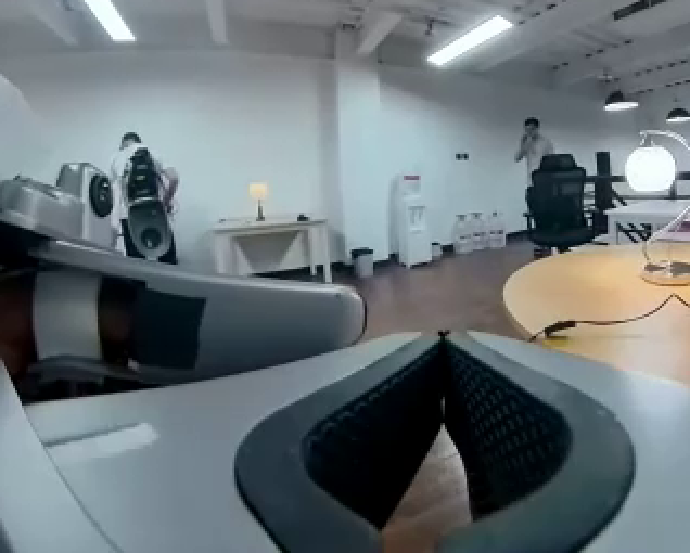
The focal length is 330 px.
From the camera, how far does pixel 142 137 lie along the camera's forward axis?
3298 mm

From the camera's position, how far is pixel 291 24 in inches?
127.88

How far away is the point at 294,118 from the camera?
3605 mm

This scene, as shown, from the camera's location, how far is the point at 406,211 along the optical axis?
3.750 meters

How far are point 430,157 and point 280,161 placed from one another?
1889 millimetres

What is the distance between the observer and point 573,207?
2349 mm

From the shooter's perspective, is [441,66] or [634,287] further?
[441,66]

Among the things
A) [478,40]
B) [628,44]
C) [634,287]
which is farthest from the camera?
[628,44]

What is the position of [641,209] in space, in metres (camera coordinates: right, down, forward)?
(1.904, -0.318, 1.565)

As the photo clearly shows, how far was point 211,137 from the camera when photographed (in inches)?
136.70

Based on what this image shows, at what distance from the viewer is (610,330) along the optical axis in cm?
50.3

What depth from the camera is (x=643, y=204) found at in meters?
1.686

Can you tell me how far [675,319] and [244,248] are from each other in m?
3.860

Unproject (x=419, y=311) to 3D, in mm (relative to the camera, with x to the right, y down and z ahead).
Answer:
(591, 295, 2697)

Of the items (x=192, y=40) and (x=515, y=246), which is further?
(x=515, y=246)

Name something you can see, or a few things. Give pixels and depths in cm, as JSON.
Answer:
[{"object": "lamp", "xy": [649, 168], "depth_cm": 54.1}]

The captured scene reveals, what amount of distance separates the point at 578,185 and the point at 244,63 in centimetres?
377.5

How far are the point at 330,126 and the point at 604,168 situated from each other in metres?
3.712
